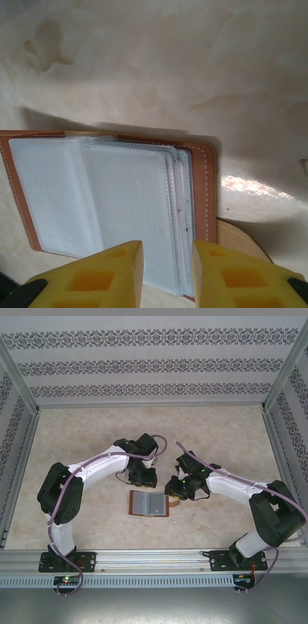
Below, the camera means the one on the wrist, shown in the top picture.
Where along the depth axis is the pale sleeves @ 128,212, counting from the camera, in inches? 5.9 in
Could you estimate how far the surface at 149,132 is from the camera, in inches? 5.3 in
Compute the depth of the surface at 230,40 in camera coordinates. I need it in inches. 3.8 in
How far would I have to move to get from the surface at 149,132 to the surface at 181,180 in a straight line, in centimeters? 3.1 cm
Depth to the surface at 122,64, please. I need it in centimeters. 13.0 cm
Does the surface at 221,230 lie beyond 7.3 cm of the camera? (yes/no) yes
